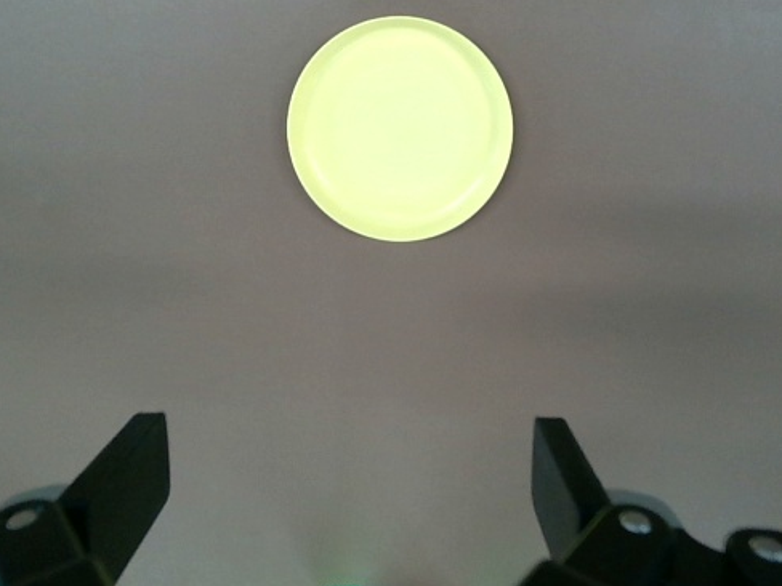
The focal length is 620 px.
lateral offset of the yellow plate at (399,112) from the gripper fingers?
1.6 cm to the right.
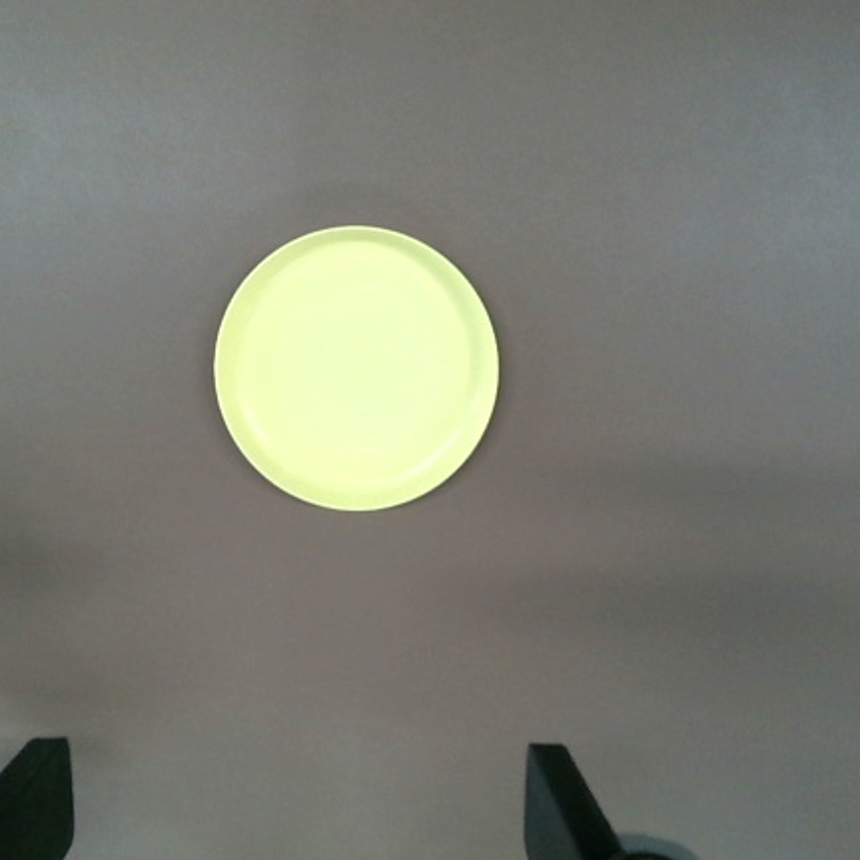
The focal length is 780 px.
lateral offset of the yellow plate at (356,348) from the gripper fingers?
1.3 cm to the right.
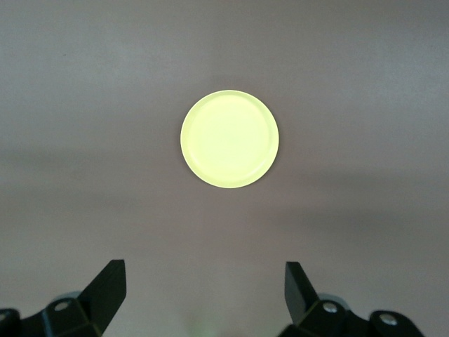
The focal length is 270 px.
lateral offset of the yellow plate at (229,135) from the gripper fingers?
2.1 cm to the right.
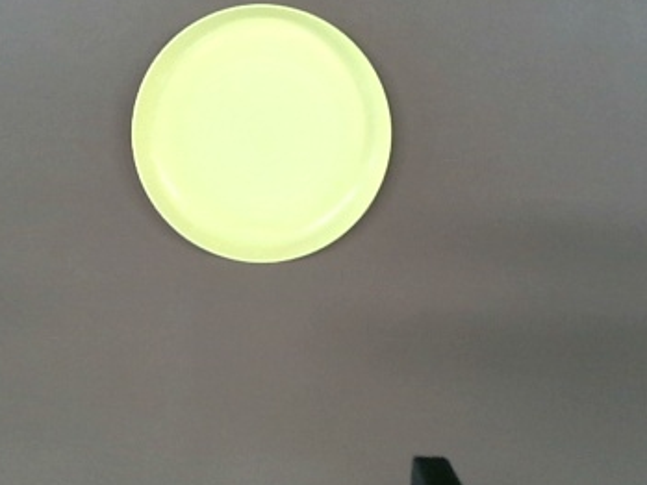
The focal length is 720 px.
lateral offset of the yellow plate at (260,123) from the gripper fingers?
1.8 cm to the right.
